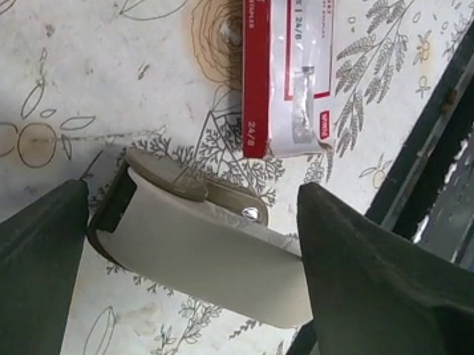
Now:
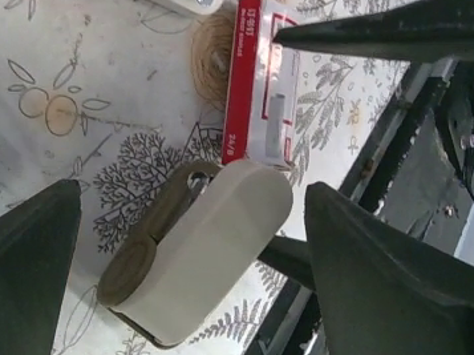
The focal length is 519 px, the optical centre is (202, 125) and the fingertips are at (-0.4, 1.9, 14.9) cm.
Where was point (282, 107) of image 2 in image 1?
[310, 80]
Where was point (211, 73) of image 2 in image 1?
[222, 50]
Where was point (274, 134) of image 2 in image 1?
[302, 116]
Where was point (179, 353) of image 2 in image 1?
[219, 349]
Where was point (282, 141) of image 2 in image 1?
[315, 119]
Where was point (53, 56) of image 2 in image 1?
[15, 83]
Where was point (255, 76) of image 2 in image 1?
[272, 50]
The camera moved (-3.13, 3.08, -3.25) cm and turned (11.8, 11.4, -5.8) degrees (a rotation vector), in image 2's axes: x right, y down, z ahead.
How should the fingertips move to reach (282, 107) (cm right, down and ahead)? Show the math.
Match in image 1: (310, 80)
Lens distortion: small
Without the rotation = (310, 80) rotated by (-11.8, -11.4, 5.8) degrees = (204, 193)
Parallax in y = 193 − 107 = 86 px
Pixels from centre = 193 − 125 = 68 px
Depth = (focal length × move down − pixels from centre × move ahead) / parallax = (519 × 3.08 − 68 × (-3.25)) / 86 = (1598.52 − (-221)) / 86 = 1819.52 / 86 = 21.2 cm
Right of the camera = (x − centre x) × depth / focal length = (282 − 202) × 21.2 / 519 = 3.3 cm
Down from the camera = (y − centre y) × depth / focal length = (107 − 125) × 21.2 / 519 = -0.7 cm
From the fingertips = (right, down, depth) − fingertips = (3.3, -0.7, 21.2) − (-0.4, 1.9, 14.9) = (3.7, -2.6, 6.3) cm
If I closed now, would that point be between the fingertips? no
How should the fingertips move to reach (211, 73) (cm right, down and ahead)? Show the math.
Match in image 1: (222, 50)
Lens distortion: small
Without the rotation = (222, 50) rotated by (-11.8, -11.4, 5.8) degrees = (120, 155)
Parallax in x = 120 − 211 = -91 px
Pixels from centre = 120 − 202 = -82 px
Depth = (focal length × move right − pixels from centre × move ahead) / parallax = (519 × (-3.13) − (-82) × (-3.25)) / (-91) = (-1624.47 − 266.5) / (-91) = -1890.97 / (-91) = 20.8 cm
Right of the camera = (x − centre x) × depth / focal length = (211 − 202) × 20.8 / 519 = 0.4 cm
Down from the camera = (y − centre y) × depth / focal length = (73 − 125) × 20.8 / 519 = -2.1 cm
From the fingertips = (right, down, depth) − fingertips = (0.4, -2.1, 20.8) − (-0.4, 1.9, 14.9) = (0.8, -4.0, 5.9) cm
If I closed now, would that point be between the fingertips? no
